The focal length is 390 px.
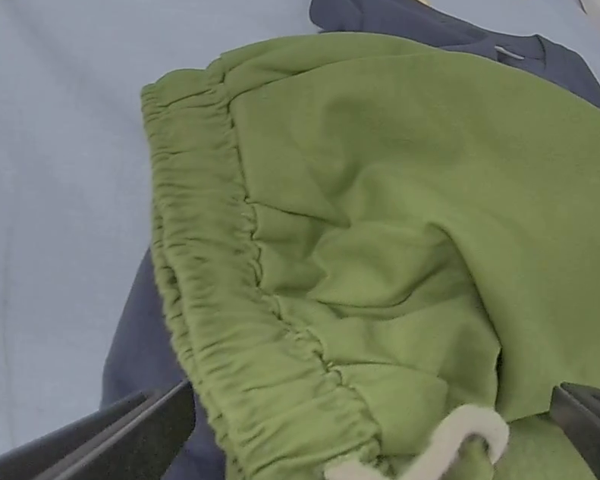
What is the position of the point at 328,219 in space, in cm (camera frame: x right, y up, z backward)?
(0.9, 0.6, -12.2)

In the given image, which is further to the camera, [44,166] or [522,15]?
[522,15]

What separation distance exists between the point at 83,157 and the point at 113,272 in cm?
5.4

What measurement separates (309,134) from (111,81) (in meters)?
0.116

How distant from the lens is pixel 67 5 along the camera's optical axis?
0.194m

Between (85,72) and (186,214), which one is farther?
(85,72)

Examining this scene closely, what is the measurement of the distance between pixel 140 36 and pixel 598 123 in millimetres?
223

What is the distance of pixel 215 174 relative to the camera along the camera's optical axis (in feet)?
0.381

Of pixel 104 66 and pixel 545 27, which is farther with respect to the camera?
pixel 545 27

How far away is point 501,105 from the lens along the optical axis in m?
0.116

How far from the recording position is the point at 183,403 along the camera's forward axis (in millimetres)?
92

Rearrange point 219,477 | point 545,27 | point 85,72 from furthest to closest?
1. point 545,27
2. point 85,72
3. point 219,477

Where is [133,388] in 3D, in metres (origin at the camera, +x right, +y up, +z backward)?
(-0.050, -0.044, -0.112)

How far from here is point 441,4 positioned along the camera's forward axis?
29.9 cm

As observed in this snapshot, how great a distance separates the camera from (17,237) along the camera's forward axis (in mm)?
132

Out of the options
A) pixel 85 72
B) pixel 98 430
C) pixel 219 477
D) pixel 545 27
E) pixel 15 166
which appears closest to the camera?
pixel 98 430

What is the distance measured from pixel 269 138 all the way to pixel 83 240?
0.079 m

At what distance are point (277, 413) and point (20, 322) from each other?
3.75 inches

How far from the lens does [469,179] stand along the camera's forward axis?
0.389ft

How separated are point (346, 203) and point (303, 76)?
4.5cm

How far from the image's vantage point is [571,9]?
0.406 m

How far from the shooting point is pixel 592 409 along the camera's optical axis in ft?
0.229

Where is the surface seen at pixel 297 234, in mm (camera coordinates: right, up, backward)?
(-1, 2, -119)
